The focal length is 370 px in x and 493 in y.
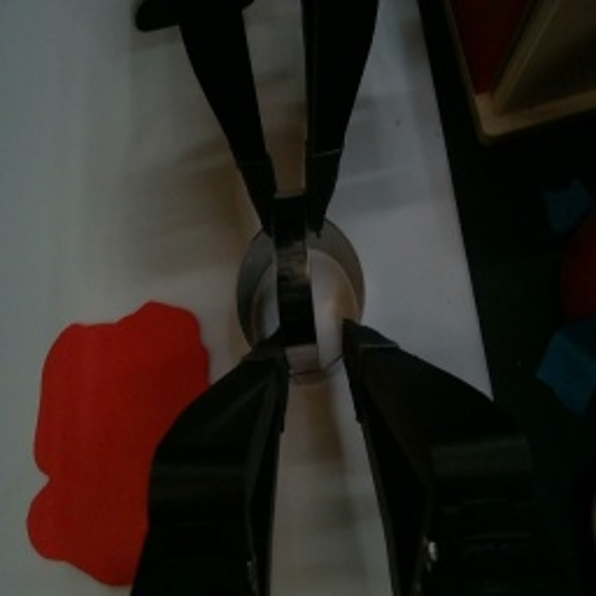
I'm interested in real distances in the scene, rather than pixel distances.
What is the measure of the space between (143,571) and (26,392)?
0.650 ft

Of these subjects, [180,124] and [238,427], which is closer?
[238,427]

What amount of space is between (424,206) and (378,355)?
0.401ft

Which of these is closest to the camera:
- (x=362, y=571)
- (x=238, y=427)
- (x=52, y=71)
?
(x=238, y=427)

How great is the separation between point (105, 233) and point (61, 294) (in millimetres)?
38

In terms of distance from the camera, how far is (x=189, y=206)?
0.221 meters

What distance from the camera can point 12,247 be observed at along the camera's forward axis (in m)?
0.228

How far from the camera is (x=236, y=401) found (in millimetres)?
89

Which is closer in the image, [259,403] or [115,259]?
[259,403]

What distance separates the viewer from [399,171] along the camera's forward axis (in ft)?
0.707

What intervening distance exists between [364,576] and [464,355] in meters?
0.098

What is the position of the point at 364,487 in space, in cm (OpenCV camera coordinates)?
(3.4, 7.2, 18.5)

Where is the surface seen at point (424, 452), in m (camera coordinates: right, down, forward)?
(0.026, 0.024, 0.074)

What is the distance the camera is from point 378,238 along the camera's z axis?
0.209 m

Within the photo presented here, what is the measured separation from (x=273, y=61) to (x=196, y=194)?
3.25 inches

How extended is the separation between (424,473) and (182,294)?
0.551ft

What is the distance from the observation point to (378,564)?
0.582 feet

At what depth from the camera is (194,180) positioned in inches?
8.81

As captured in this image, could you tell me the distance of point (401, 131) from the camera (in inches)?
8.64

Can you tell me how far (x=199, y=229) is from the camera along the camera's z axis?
21.8 centimetres

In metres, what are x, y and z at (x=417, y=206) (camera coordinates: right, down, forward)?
(0.069, -0.040, 0.210)

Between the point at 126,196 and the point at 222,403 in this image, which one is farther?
the point at 126,196

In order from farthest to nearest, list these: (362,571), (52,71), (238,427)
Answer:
(52,71), (362,571), (238,427)
